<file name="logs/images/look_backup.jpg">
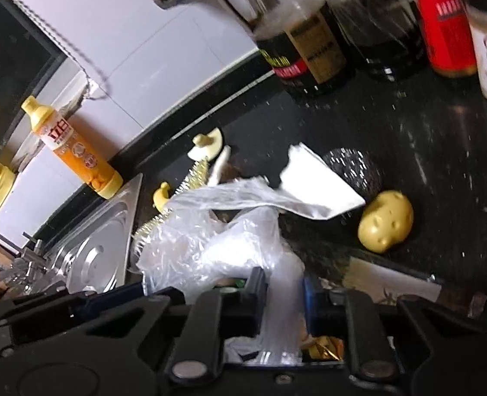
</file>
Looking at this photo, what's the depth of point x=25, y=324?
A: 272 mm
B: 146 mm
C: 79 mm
B: 146 mm
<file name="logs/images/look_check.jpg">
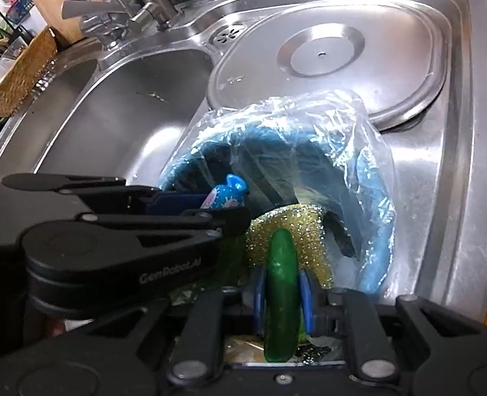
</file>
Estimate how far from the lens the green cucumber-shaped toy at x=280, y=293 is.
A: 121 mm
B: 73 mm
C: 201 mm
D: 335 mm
A: 121 mm
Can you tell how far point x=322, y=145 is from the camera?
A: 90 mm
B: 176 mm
B: 176 mm
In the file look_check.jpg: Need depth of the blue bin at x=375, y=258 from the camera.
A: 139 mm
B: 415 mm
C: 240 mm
A: 139 mm
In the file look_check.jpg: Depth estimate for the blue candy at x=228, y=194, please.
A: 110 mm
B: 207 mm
B: 207 mm
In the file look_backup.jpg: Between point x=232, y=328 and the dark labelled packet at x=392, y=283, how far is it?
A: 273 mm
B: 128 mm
B: 128 mm
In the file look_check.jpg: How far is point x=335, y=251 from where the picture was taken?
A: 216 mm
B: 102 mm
A: 216 mm
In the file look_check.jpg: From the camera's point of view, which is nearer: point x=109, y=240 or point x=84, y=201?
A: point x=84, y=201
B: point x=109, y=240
B: point x=109, y=240
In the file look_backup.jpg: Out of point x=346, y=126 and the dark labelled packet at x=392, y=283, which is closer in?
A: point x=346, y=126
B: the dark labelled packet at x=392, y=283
B: the dark labelled packet at x=392, y=283
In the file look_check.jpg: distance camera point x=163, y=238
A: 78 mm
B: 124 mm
B: 124 mm
